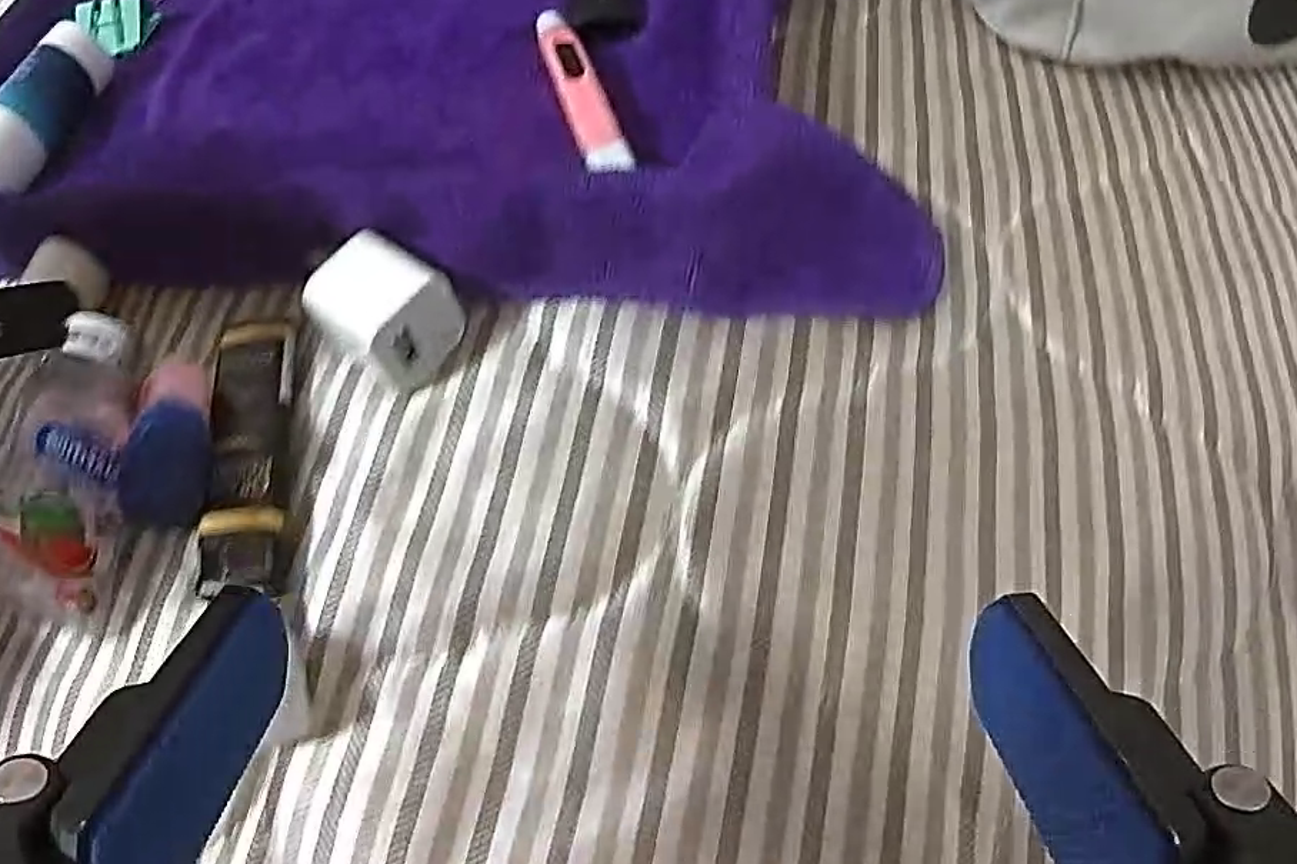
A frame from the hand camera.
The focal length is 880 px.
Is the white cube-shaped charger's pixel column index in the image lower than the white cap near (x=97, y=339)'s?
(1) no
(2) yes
(1)
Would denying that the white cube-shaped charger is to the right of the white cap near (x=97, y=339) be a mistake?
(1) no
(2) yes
(2)
